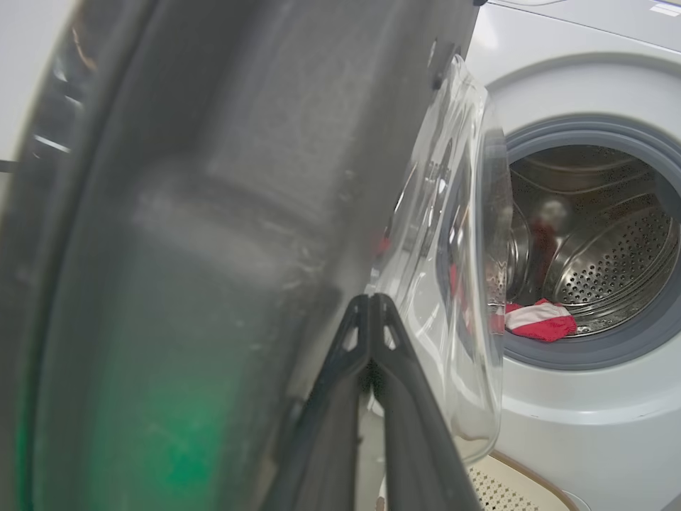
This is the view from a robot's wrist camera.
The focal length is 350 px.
Operator: Could you work out the distance between pixel 574,394 and pixel 572,280 in centimetres?
Robot: Around 31.4cm
Operator: Is the camera more than 30cm away from pixel 574,394? Reply YES or NO.
Robot: YES
Operator: Let me know the depth of pixel 572,280. Use centimetres.
Robot: Around 68.6cm
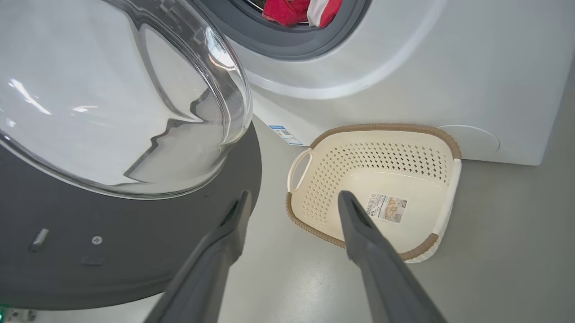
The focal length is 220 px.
Operator: Could you work out the distance between pixel 482,45 and pixel 411,124 in centimetres?
Robot: Around 16.7cm
Operator: Is the camera more than 30cm away from pixel 423,190? Reply YES or NO.
Robot: YES
Operator: Let me know the depth of pixel 423,71. Use centimetres.
Robot: Around 27.8cm
